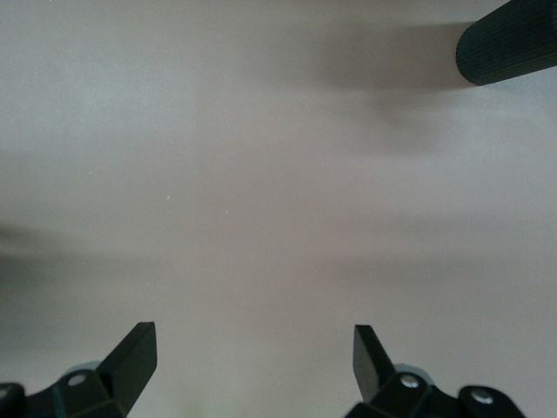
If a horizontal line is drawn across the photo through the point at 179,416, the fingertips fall above it.
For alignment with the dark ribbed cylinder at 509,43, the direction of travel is right.
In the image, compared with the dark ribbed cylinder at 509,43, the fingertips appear lower.
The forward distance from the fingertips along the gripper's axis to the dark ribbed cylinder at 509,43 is 25.7 centimeters.
